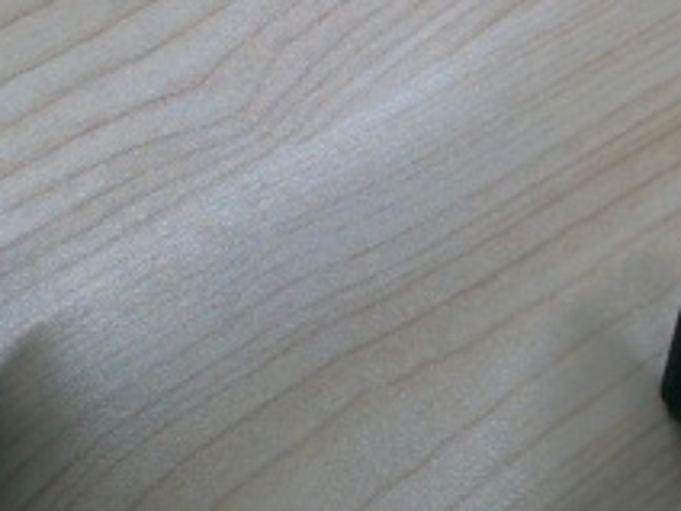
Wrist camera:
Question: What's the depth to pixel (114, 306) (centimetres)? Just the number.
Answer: 10

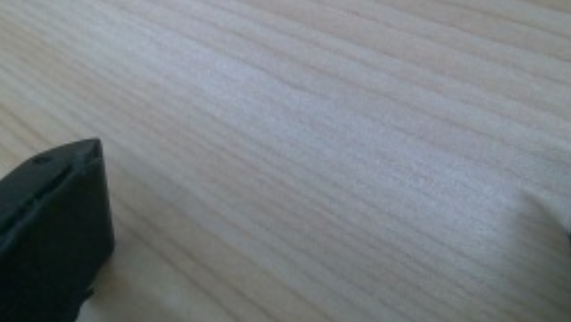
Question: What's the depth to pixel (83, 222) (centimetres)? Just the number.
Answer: 8

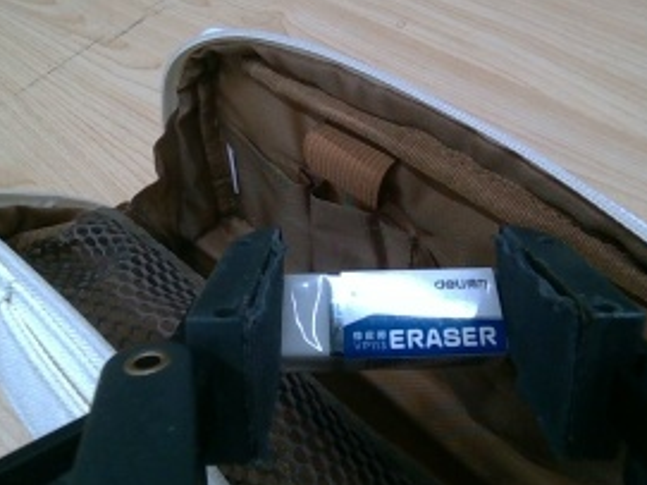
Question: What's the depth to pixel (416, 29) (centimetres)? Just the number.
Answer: 30

